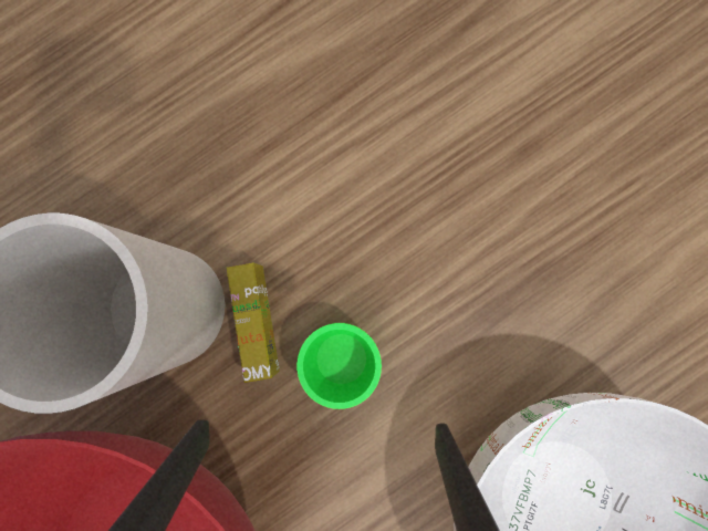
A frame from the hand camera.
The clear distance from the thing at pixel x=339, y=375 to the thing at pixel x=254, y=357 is 1.7 centimetres.
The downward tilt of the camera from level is 86°.
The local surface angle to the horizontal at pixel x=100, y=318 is 89°.
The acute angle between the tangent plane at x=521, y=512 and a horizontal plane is 0°.
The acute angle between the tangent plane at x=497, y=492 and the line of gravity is 53°.
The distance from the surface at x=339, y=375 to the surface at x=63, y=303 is 16.2 centimetres.
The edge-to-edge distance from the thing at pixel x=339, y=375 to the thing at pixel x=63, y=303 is 5.6 centimetres.
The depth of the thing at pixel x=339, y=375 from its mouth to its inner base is 3.1 centimetres.
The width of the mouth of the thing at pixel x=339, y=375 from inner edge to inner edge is 4.1 centimetres.
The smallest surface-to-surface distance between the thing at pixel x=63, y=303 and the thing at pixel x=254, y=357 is 1.1 centimetres.
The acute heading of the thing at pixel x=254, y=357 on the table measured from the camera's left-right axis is 80°.
